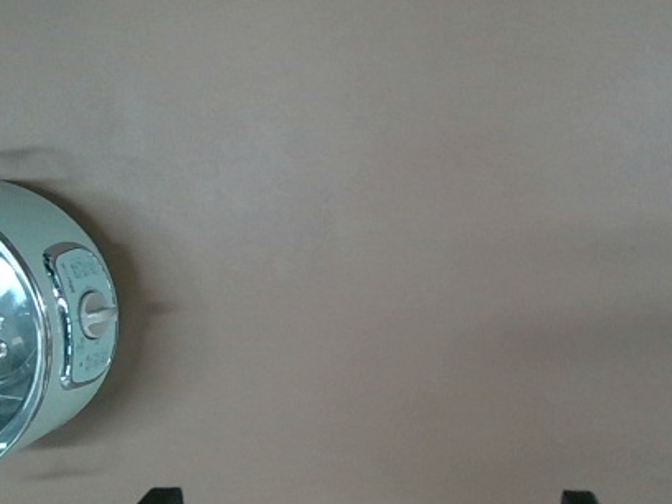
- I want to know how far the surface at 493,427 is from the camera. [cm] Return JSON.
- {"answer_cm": 61.6}
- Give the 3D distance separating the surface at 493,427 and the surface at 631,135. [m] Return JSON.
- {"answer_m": 0.313}
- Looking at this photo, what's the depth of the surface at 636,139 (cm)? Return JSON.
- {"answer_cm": 58.0}
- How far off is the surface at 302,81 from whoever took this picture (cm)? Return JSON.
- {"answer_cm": 61.1}
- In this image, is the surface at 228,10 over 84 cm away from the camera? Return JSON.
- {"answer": false}
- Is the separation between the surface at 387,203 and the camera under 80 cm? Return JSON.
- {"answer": true}
